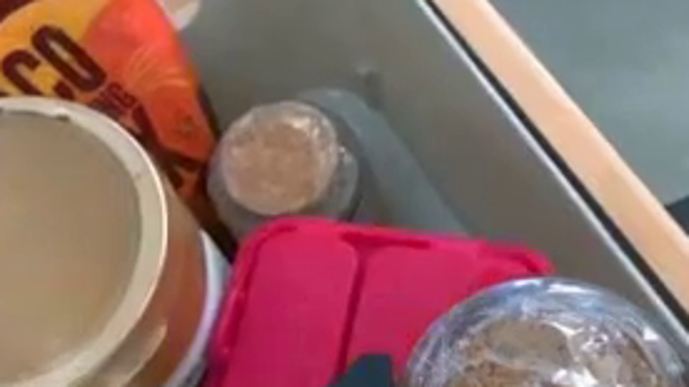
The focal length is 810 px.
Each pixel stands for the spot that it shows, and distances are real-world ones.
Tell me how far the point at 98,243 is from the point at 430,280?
2.21 inches

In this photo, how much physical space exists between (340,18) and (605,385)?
15.0cm

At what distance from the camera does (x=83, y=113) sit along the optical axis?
14.5 centimetres

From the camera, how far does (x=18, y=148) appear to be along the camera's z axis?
5.69 inches

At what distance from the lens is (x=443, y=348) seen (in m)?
0.09

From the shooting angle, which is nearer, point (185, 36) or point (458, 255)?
point (458, 255)

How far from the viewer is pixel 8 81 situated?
0.19 metres

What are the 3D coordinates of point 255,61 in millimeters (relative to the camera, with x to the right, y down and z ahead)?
(-23, -37, 239)

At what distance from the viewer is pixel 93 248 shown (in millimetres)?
136

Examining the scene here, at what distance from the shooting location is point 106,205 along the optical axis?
13.8cm

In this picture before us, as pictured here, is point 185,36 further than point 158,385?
Yes

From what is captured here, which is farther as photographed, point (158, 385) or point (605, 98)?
point (605, 98)

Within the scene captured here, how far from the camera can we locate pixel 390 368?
101 millimetres

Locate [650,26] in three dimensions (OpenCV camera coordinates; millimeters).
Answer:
(476, -263, 1227)

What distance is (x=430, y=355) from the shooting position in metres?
0.10

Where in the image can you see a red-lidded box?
(353,303)

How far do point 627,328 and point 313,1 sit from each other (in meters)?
0.15
